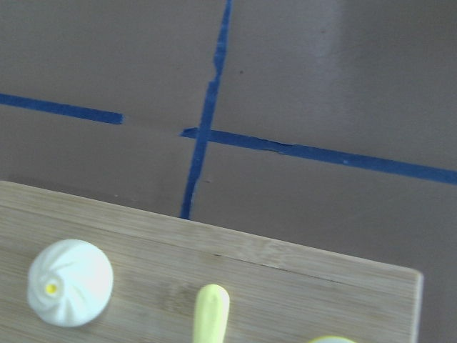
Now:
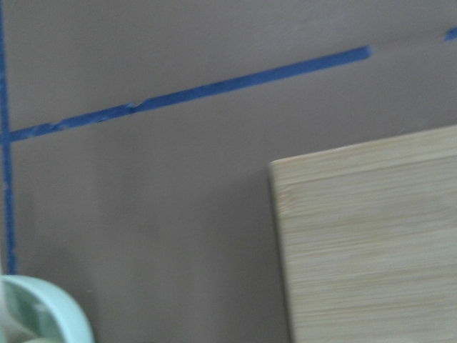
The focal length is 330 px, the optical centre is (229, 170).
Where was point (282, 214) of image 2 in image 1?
out of view
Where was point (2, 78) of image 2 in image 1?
out of view
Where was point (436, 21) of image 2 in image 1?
[187, 116]
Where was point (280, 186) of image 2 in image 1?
out of view
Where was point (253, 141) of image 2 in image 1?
[8, 156]
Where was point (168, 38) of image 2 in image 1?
out of view
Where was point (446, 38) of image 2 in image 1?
[187, 133]
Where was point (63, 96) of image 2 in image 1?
out of view
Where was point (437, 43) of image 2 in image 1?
[178, 135]
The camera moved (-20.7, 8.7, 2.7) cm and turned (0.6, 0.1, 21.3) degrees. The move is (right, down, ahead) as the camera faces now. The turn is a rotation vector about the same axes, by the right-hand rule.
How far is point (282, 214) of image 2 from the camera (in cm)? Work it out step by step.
Match in image 1: out of view, so can't triangulate
Depth ≈ 23.8 cm
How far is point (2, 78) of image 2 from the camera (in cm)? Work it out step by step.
Match in image 1: out of view, so can't triangulate
Depth ≈ 31.6 cm
